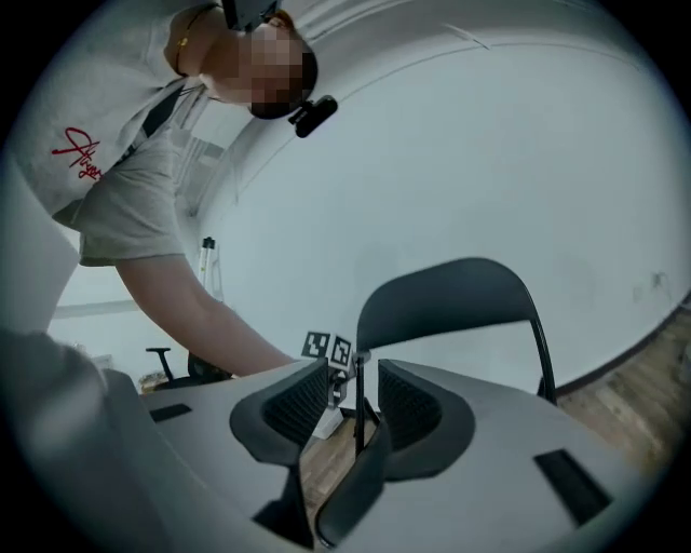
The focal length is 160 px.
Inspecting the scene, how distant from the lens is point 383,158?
26.53 inches

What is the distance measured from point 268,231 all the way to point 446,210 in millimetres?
1110

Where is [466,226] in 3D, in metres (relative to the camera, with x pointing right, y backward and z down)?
(0.458, -0.523, -0.195)

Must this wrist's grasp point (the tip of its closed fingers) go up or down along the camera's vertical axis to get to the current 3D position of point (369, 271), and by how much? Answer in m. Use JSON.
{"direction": "up", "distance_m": 0.079}

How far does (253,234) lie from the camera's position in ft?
3.98

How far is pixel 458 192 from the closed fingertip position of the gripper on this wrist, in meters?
0.73

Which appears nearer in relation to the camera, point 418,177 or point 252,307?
point 418,177

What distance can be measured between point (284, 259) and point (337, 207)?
1.559 ft

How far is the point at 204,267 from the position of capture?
4.844 ft

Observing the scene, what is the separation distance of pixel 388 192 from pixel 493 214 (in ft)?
1.46

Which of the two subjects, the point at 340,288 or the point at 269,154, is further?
the point at 269,154

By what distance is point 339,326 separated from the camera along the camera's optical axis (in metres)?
0.81

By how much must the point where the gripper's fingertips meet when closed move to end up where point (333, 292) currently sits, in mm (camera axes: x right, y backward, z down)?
(-61, -720, 22)

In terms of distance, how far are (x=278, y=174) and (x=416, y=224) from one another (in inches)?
42.42

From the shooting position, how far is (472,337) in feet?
1.65

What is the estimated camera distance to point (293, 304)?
0.98 metres

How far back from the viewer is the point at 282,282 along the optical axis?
1.02 metres

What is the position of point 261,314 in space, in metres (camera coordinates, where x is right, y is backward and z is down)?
(-0.653, -1.163, 0.289)

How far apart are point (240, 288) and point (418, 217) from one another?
1502 mm

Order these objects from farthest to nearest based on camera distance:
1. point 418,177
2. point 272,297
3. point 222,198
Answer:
point 222,198 > point 272,297 > point 418,177

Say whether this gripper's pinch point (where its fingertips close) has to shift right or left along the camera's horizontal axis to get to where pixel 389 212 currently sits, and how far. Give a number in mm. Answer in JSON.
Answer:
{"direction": "right", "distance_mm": 194}

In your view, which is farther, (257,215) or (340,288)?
(257,215)

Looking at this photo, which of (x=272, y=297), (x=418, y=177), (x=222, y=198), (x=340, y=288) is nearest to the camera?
(x=418, y=177)

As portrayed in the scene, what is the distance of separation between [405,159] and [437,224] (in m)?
0.34

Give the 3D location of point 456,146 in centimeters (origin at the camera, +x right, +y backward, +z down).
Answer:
(47.0, -50.8, -56.3)

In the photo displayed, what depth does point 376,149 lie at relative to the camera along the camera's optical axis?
0.69 meters

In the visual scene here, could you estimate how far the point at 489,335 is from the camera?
47.1 centimetres
